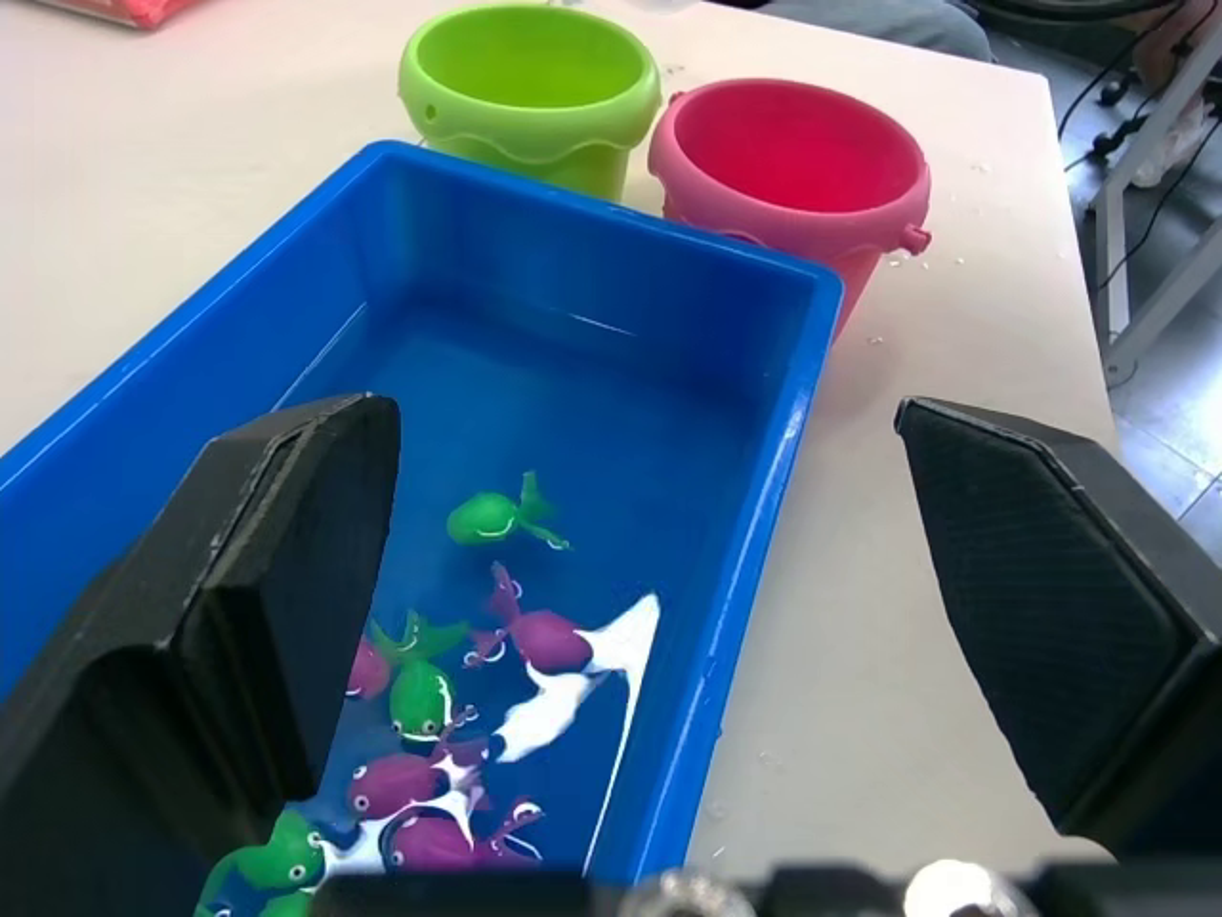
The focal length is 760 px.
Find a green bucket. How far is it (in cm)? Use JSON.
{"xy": [545, 94], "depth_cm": 38.2}
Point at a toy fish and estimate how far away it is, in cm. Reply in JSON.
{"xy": [485, 520], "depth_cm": 25.5}
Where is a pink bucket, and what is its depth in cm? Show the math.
Pixel: (799, 170)
Edges: (676, 96), (896, 248)
Span in pixels = sqrt((896 - 676)^2 + (248 - 96)^2) = 267 px
Physical span ≈ 11.7 cm
Distance from the camera = focal length * physical span / span in pixels = 760 * 11.7 / 267 = 33.3 cm
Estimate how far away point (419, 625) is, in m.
0.24
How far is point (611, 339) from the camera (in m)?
0.32
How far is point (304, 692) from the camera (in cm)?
6.8
